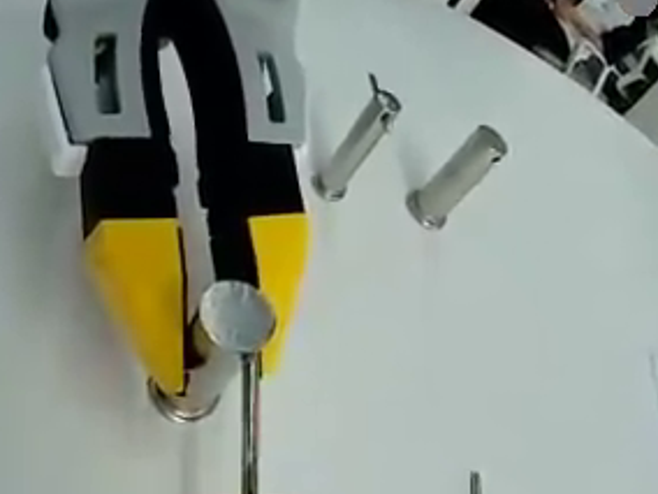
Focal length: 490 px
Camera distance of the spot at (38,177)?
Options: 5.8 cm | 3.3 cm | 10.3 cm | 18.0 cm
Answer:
18.0 cm
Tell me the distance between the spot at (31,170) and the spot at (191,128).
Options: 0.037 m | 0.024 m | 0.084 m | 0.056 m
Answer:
0.084 m
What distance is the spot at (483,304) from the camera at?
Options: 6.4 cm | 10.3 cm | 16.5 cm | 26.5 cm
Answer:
26.5 cm
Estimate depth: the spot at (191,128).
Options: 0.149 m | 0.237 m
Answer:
0.237 m
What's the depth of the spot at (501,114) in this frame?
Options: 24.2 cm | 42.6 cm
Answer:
42.6 cm
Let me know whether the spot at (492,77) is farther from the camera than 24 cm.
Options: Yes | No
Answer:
Yes
